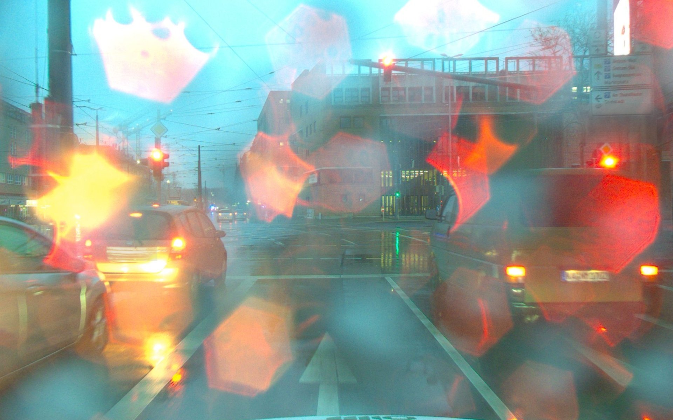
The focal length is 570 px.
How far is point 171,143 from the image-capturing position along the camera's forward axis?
1881 cm

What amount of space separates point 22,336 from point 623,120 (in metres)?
21.4

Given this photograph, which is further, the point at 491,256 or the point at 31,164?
the point at 31,164

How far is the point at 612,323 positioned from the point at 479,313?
55.2 inches

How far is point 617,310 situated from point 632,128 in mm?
17237

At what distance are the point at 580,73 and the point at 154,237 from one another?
18247 mm

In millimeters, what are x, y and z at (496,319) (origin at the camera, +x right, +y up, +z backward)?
(1694, -1179, -6213)

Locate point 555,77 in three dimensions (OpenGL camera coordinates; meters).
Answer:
(8.12, 4.70, -21.53)

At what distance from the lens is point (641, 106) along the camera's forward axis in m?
20.8

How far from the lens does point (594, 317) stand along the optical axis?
19.7 feet

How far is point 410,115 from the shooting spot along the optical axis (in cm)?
7514

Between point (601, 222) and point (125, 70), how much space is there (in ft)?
52.3

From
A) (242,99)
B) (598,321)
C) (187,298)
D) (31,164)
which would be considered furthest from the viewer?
(242,99)

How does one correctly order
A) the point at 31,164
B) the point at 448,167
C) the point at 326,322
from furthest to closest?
the point at 448,167, the point at 31,164, the point at 326,322

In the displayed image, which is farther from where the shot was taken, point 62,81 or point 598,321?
point 62,81

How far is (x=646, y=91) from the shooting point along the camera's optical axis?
68.2 feet

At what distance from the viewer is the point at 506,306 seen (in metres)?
6.09

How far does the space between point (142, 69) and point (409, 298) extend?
42.5 ft

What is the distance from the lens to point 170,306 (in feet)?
27.0

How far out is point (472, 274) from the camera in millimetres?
7304

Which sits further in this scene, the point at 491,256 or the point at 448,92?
the point at 448,92

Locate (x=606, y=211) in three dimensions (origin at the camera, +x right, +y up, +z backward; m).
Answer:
(2.87, -0.05, -6.15)

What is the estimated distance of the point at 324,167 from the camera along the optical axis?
75353 mm
